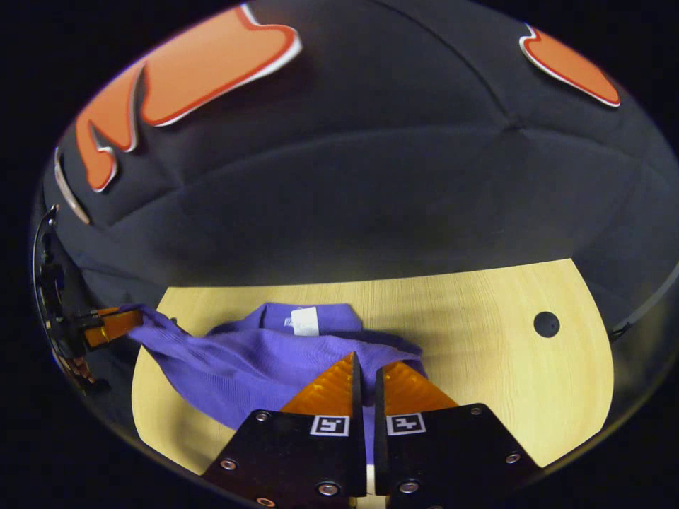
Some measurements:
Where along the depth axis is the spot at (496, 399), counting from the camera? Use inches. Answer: The depth is 7.5 in.
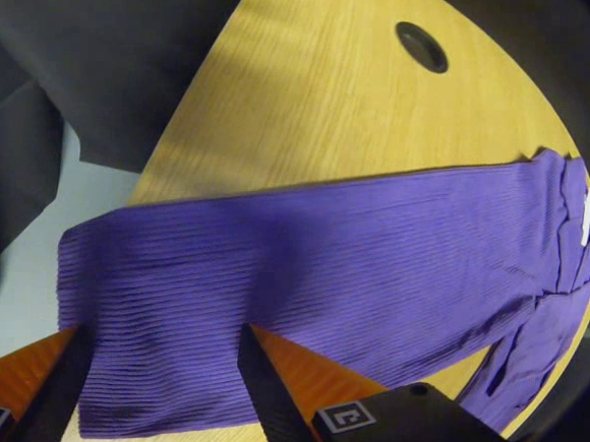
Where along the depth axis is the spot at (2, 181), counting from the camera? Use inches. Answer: The depth is 19.3 in.
